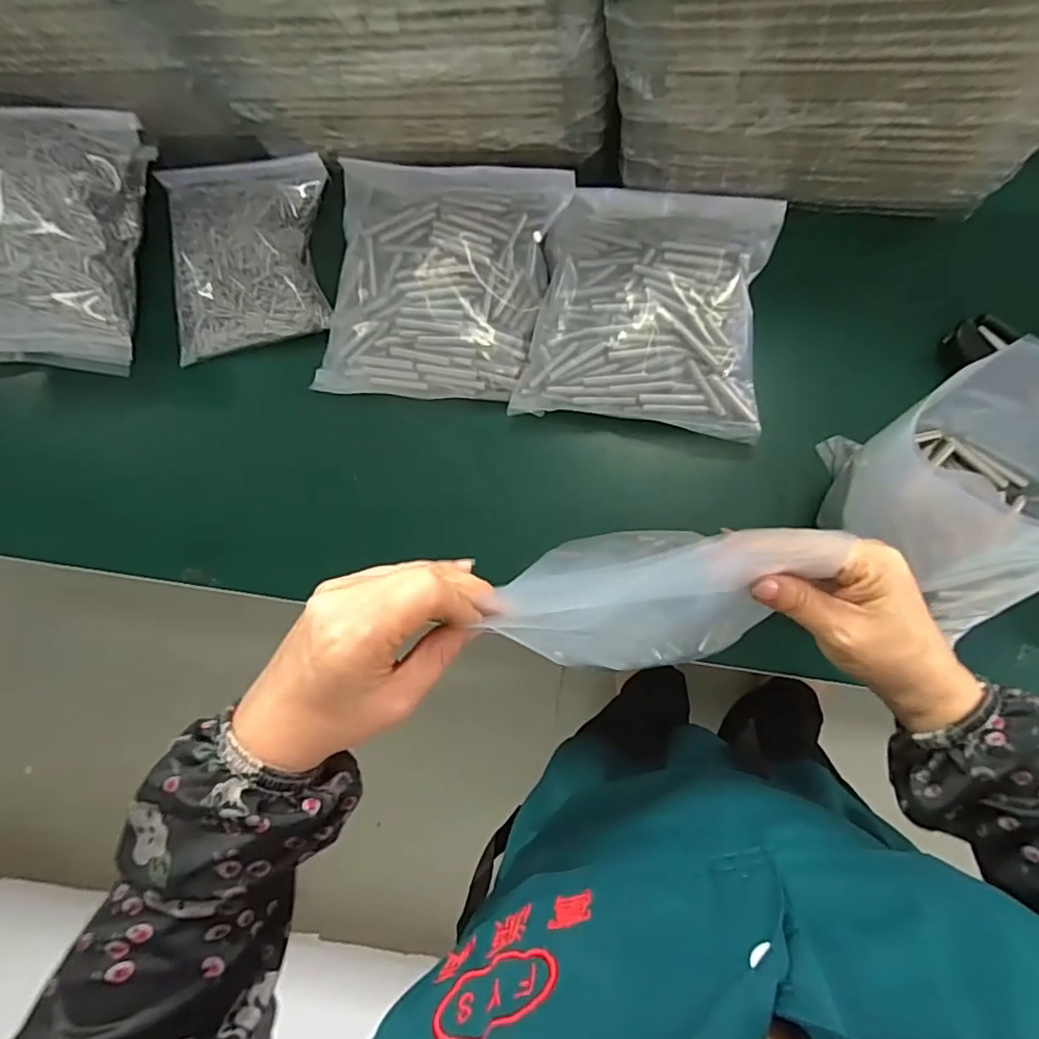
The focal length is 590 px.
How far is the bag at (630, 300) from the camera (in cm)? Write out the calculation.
Endpoints: (511, 395), (761, 428)
Physical size ≈ 19.2 cm
Size in pixels = √((761 − 511)² + (428 − 395)²) = 252 px
Depth = focal length × physical size ÷ size in pixels = 590 × 19.2 ÷ 252 = 45.0 cm
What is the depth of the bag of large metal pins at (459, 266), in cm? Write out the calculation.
Endpoints: (312, 388), (570, 171)
Physical size ≈ 26.8 cm
Size in pixels = √((570 − 312)² + (388 − 171)²) = 337 px
Depth = focal length × physical size ÷ size in pixels = 590 × 26.8 ÷ 337 = 46.9 cm
